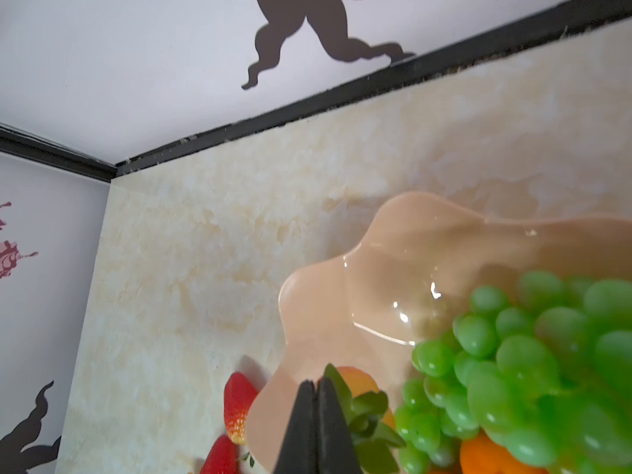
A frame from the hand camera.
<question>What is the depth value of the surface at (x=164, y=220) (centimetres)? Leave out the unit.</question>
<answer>45.9</answer>
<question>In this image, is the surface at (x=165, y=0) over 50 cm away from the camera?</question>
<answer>no</answer>
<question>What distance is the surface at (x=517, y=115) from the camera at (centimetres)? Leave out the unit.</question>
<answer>20.7</answer>
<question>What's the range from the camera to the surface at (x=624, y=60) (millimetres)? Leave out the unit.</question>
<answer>178</answer>
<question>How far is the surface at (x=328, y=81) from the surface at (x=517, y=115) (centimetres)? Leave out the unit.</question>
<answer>19.2</answer>
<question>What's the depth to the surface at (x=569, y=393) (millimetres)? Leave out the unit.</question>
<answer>98</answer>
